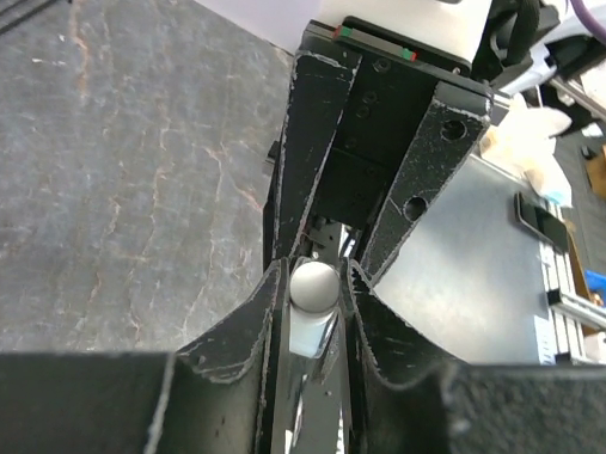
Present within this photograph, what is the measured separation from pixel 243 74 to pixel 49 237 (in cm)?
35.0

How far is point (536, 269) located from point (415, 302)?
31.5 centimetres

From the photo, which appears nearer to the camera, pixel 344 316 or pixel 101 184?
pixel 344 316

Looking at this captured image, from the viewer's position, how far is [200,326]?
1.606ft

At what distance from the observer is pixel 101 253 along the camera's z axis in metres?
0.471

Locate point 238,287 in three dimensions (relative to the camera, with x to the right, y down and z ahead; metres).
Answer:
(-0.072, 0.067, 0.529)

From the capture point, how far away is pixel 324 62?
15.2 cm

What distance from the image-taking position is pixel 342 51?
154 millimetres

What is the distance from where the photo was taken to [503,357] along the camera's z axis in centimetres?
68.7

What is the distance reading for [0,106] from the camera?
0.480 meters

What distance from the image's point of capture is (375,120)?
177mm

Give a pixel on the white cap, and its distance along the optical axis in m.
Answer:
[314,282], 0.137 m

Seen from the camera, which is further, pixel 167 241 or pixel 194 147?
pixel 194 147

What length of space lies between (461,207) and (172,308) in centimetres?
52.0

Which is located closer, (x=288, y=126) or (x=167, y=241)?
(x=288, y=126)

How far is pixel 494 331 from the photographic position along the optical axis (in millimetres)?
701

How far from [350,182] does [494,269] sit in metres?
0.638

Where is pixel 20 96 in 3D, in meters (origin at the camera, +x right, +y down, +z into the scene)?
(-0.297, -0.138, 0.495)
